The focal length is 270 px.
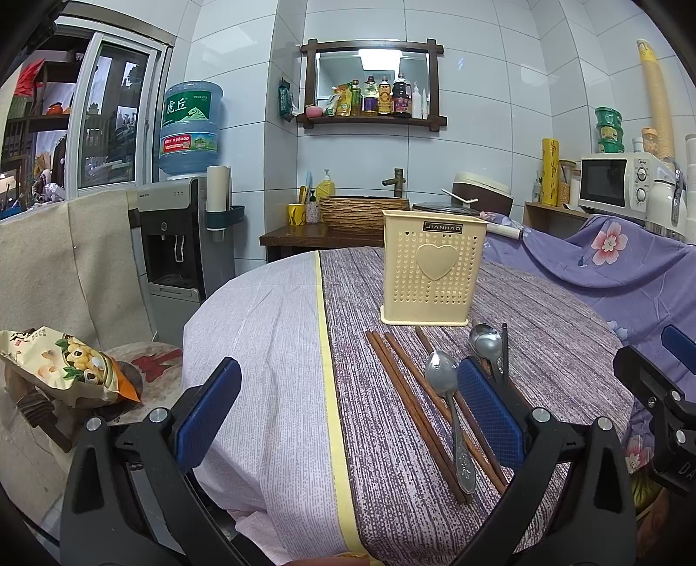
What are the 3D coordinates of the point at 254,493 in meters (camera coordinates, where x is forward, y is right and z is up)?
(0.141, -0.069, -0.155)

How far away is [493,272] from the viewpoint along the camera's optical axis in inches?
24.16

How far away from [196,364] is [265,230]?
2.897ft

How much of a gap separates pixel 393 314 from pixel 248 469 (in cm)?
27.7

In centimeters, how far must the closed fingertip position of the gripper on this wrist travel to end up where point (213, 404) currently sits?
7.1

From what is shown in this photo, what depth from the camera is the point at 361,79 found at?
1.145 m

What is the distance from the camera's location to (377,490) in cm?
14.3

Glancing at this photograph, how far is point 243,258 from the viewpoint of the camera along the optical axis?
1.130m

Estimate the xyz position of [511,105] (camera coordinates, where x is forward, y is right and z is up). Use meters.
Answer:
(1.041, 0.912, 0.981)

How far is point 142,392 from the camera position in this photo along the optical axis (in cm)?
31.8

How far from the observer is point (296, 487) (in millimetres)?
143

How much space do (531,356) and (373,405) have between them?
224 mm

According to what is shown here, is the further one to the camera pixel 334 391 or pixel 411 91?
pixel 411 91

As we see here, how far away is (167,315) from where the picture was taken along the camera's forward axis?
0.950 meters

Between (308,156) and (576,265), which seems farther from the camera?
(308,156)

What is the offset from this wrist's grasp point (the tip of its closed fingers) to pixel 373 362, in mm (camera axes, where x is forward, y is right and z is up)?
(162, 29, -57)

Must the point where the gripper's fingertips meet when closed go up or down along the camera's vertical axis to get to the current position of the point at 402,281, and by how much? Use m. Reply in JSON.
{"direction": "up", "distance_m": 0.035}

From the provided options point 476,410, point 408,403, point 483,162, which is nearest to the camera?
point 476,410

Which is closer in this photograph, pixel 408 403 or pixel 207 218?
pixel 408 403

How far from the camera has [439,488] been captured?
13.9 centimetres

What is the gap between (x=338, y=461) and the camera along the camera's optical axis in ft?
0.551

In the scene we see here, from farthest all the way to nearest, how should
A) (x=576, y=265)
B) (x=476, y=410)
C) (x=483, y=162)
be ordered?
(x=483, y=162), (x=576, y=265), (x=476, y=410)

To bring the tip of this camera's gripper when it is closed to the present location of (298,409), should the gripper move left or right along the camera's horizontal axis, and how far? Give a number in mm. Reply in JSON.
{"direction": "left", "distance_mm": 45}

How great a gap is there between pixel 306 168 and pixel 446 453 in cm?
142.3

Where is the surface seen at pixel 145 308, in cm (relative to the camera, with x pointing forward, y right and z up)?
(92.0, -88.6, -11.8)

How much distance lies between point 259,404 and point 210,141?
1017 mm

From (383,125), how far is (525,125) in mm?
828
